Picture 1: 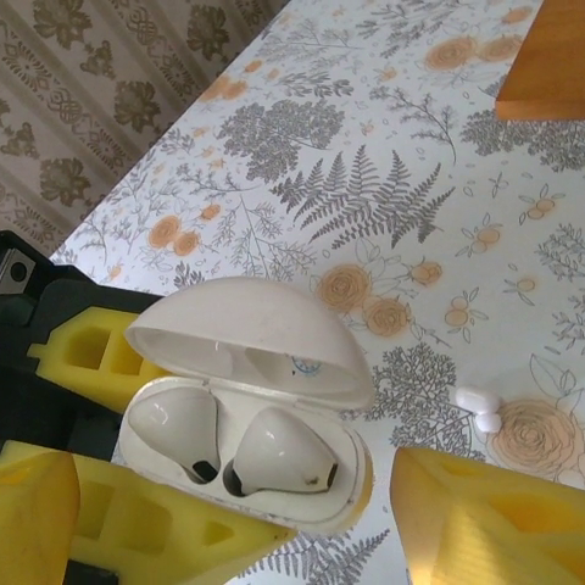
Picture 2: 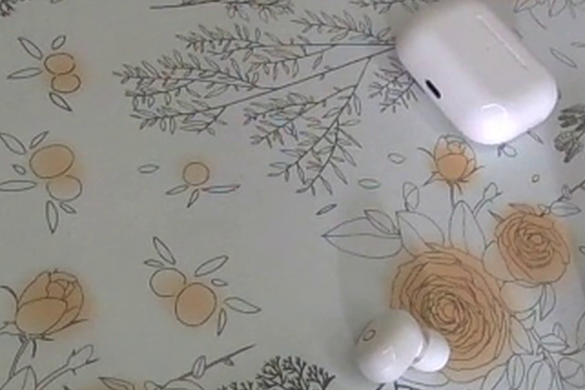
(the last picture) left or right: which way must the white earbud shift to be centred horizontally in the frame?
left
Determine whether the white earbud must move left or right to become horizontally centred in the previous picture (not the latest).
right
